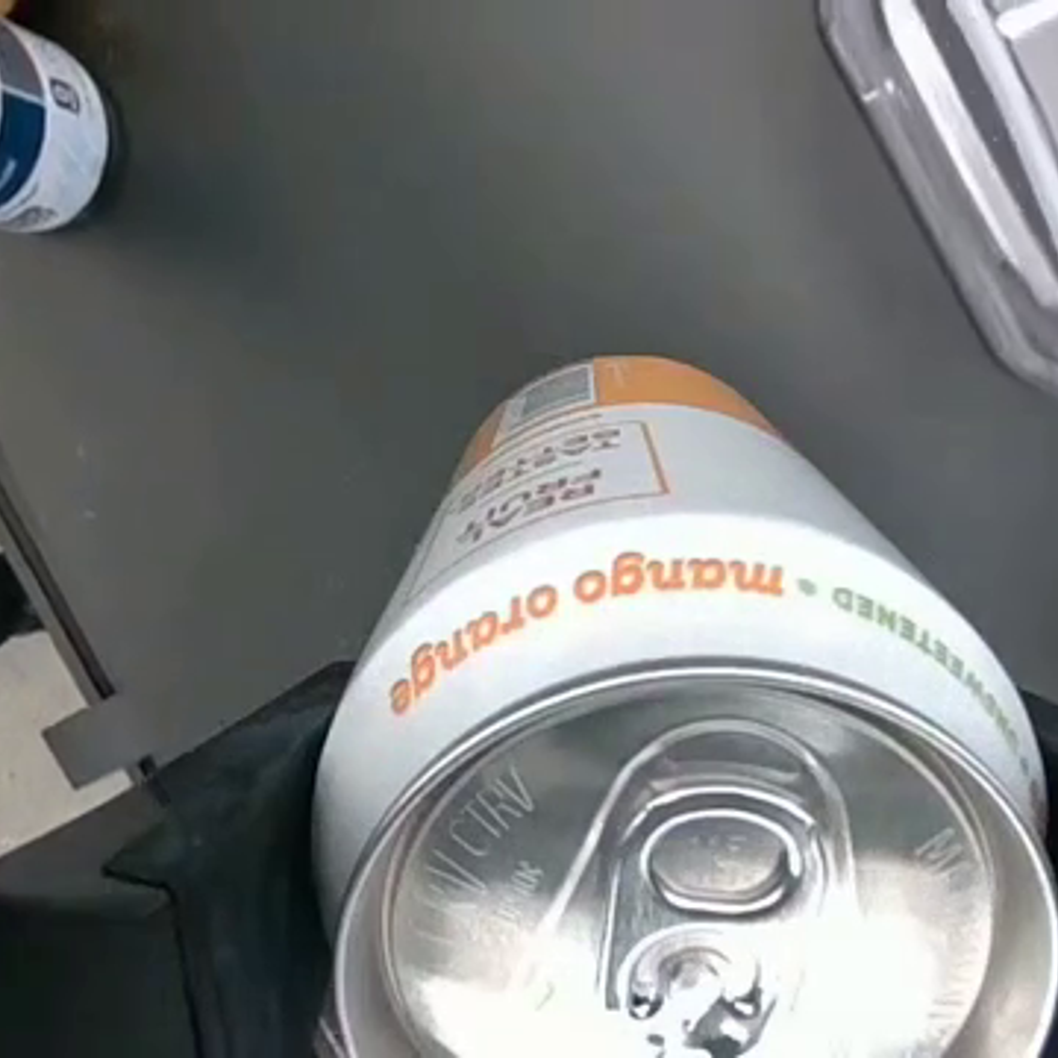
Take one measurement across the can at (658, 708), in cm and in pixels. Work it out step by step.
True span: about 6.1 cm
Edge pixels: (339, 708), (1021, 708)
Span in the image = 1021 - 339 = 682 px
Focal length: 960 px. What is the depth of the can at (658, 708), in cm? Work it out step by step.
Distance = focal length * true span / span in the image = 960 * 6.1 / 682 = 8.6 cm
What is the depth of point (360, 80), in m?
0.291
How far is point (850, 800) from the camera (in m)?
0.088
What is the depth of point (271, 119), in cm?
29.8
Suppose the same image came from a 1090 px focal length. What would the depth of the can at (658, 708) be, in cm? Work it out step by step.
Distance = focal length * true span / span in the image = 1090 * 6.1 / 682 = 9.7 cm
